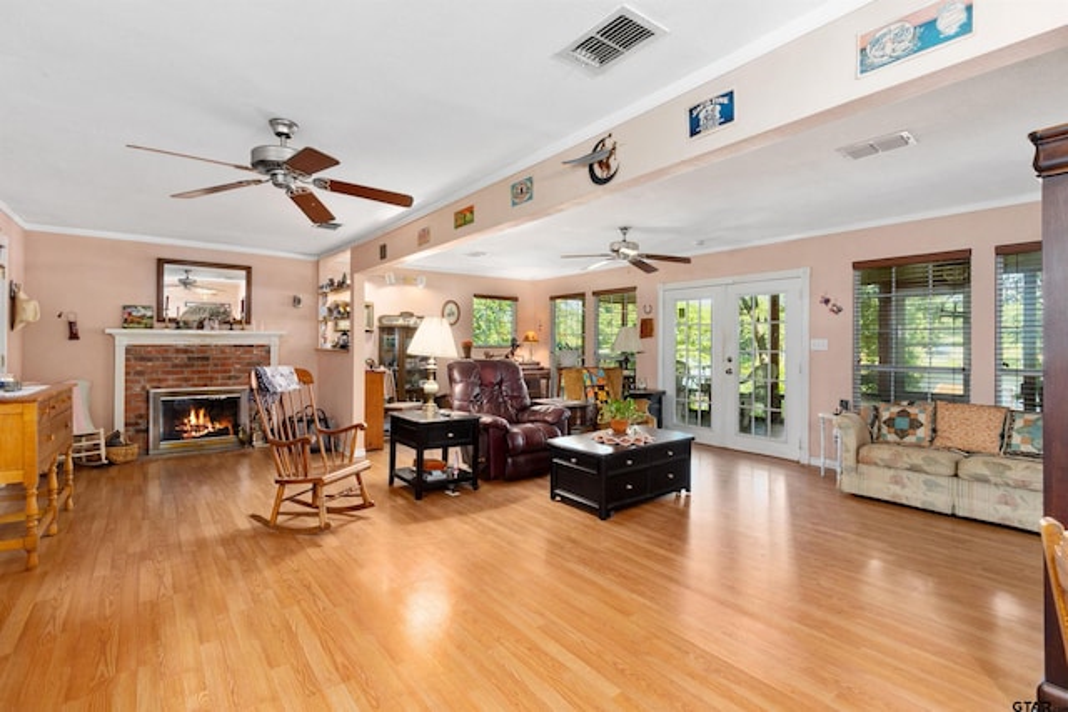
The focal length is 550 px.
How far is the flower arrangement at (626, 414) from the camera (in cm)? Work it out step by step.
Edge pixels: (606, 401), (627, 432)
Physical size ≈ 30.0 cm
Size in the image = √((627 - 606)² + (432 - 401)²) = 37 px
Distance = focal length · physical size / size in the image = 550 · 30.0 / 37 = 445.9 cm
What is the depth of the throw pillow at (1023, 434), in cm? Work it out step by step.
Edge pixels: (1023, 411), (1023, 456)
Physical size ≈ 32.8 cm
Size in the image = 456 - 411 = 45 px
Distance = focal length · physical size / size in the image = 550 · 32.8 / 45 = 400.9 cm
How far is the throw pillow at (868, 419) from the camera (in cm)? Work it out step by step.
Edge pixels: (868, 404), (869, 442)
Physical size ≈ 33.3 cm
Size in the image = √((869 - 868)² + (442 - 404)²) = 38 px
Distance = focal length · physical size / size in the image = 550 · 33.3 / 38 = 482.0 cm
